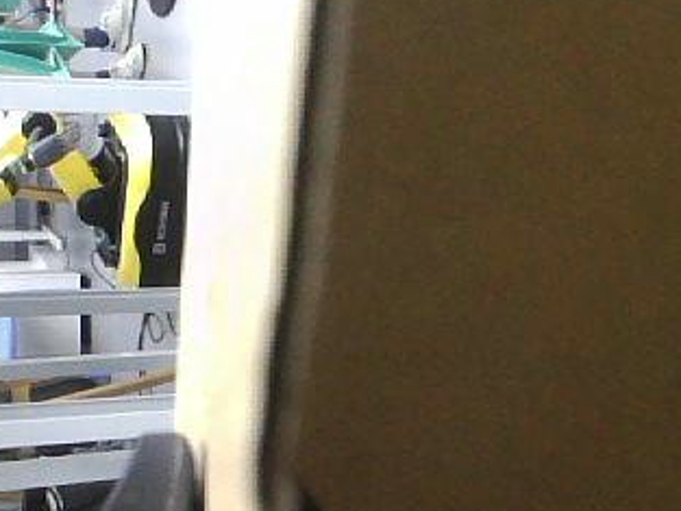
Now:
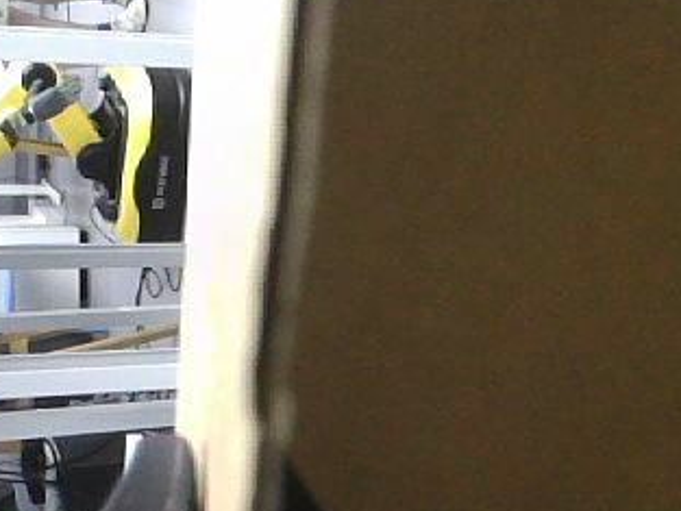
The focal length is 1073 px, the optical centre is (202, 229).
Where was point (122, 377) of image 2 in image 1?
[125, 423]
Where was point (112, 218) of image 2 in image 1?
[113, 263]
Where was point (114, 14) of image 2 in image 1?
[112, 61]
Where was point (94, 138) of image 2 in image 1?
[94, 184]
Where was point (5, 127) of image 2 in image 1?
[5, 174]
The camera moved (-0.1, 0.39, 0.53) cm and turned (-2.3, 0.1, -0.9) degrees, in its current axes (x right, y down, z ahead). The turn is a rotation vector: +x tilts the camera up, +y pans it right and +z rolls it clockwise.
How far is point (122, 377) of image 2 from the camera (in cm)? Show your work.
In image 1: (125, 423)
Lens distortion: small
Without the rotation = (125, 423) rotated by (2.3, -0.1, 0.9) degrees = (121, 378)
Parallax in x = 121 - 122 = -1 px, too small to triangulate
Depth ≈ 210.9 cm
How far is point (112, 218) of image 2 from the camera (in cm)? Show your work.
In image 1: (113, 263)
Lens distortion: small
Without the rotation = (113, 263) rotated by (2.3, -0.1, 0.9) degrees = (111, 219)
Parallax in x = 111 - 112 = -1 px, too small to triangulate
Depth ≈ 367.2 cm
